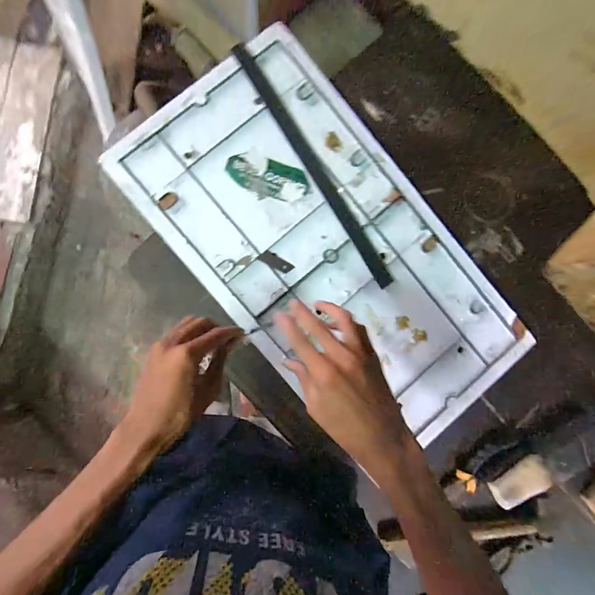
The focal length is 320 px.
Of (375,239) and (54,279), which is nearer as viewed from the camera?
(375,239)

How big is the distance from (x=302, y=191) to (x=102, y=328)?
111.0 cm

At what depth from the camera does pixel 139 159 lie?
17.65 inches

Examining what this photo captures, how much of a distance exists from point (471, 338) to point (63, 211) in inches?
52.30

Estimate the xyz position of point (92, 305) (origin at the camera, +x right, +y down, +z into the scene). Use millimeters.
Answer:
(-771, 31, 1203)

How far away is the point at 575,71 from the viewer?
11.46 inches

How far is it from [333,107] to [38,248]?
1.129 m

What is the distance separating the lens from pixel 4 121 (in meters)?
1.055

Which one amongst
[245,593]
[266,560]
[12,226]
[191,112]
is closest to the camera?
[245,593]

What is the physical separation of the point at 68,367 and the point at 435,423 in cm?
128.5

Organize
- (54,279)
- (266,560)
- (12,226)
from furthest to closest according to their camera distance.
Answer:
(54,279), (12,226), (266,560)

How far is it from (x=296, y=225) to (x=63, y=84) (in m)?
1.155

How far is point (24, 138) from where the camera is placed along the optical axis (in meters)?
1.057

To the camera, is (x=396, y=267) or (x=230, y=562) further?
(x=396, y=267)

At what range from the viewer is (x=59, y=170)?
1.103 meters

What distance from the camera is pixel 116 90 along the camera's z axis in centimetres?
114.3

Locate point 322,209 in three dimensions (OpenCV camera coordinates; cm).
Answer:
(3.7, -13.1, 47.4)

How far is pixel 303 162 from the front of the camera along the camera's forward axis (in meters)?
0.470

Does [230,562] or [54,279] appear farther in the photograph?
[54,279]

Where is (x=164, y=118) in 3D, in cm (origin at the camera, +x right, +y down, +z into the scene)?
(-18.9, -25.5, 45.6)

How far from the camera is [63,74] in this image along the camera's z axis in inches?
41.96

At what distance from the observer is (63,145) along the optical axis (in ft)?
3.606

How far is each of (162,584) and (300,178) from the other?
453mm
